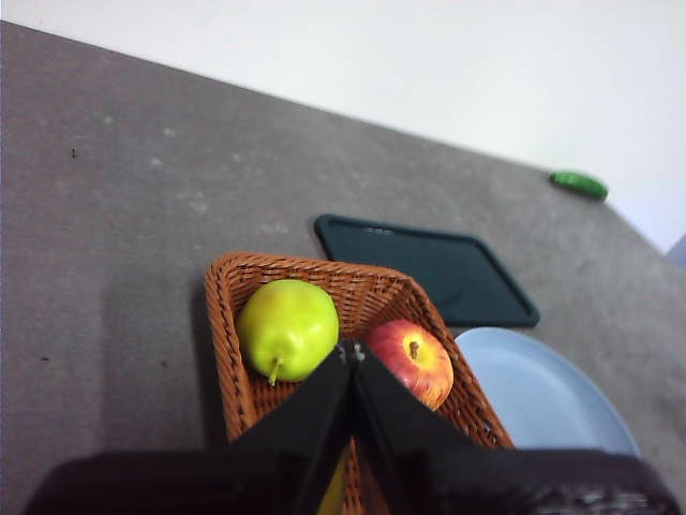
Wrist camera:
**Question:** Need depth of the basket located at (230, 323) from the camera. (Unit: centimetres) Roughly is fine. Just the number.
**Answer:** 31

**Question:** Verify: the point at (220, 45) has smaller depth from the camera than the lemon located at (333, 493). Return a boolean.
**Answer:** False

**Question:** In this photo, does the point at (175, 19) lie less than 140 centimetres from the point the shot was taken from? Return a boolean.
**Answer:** True

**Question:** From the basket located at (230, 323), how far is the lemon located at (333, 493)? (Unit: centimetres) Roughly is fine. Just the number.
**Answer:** 23

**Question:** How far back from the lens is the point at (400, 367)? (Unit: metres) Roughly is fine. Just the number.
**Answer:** 0.33

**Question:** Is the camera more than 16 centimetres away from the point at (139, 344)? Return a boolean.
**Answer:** True

